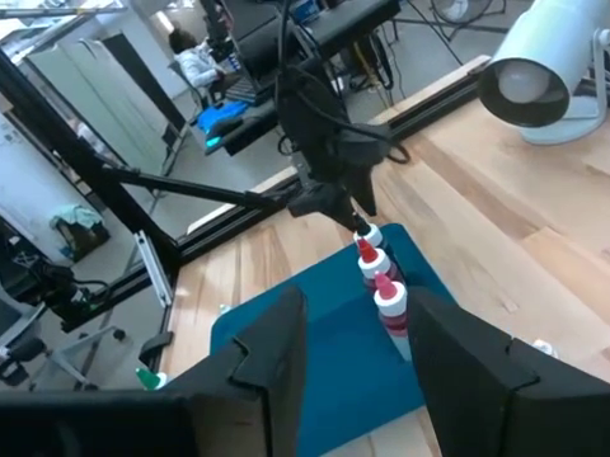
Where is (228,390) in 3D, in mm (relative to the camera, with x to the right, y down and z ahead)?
(-11, 23, 58)

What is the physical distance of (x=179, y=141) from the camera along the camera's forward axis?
512.7 centimetres

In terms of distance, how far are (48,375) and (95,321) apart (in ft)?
1.413

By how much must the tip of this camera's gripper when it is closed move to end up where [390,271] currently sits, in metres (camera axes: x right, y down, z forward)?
(0.067, 0.021, 0.277)

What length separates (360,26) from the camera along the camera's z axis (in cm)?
123.5

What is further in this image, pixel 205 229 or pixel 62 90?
pixel 62 90

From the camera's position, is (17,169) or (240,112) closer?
(240,112)

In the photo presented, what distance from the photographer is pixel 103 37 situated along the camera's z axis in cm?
446.2

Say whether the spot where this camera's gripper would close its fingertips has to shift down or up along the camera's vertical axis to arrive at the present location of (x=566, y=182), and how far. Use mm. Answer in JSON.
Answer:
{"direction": "up", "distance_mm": 74}

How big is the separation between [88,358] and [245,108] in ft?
7.014

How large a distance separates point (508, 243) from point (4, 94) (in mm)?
753

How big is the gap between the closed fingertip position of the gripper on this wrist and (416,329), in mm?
18

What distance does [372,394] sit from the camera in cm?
33.0

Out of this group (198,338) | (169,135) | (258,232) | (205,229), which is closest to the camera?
(198,338)

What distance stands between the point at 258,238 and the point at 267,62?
1.175 feet

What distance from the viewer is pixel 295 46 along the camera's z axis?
0.468m

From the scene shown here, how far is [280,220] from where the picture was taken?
77.0cm

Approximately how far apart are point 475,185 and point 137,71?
492.1 cm

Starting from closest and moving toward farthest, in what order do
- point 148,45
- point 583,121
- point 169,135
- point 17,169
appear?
point 583,121
point 17,169
point 148,45
point 169,135

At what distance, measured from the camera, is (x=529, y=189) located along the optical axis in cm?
49.3

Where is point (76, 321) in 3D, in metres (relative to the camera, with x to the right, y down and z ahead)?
(-0.473, 0.194, 0.864)

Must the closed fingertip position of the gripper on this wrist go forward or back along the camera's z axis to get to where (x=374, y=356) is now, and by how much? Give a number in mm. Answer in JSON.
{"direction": "forward", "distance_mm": 315}

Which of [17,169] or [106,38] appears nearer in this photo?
[17,169]

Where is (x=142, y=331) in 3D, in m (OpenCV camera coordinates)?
(-0.986, 0.632, 2.530)

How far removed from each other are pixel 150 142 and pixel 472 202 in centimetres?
479.7

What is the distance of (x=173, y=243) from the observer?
2.772 feet

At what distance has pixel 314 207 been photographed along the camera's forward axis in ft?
1.549
